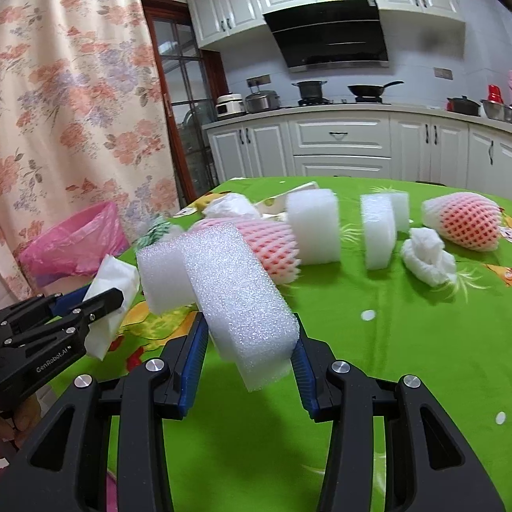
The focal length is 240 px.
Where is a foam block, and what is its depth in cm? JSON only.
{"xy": [312, 210], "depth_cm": 22.1}
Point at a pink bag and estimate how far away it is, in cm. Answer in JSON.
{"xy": [75, 246], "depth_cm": 32.4}
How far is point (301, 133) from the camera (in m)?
1.539
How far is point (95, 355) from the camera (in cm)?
15.9
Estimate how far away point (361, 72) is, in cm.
139.0
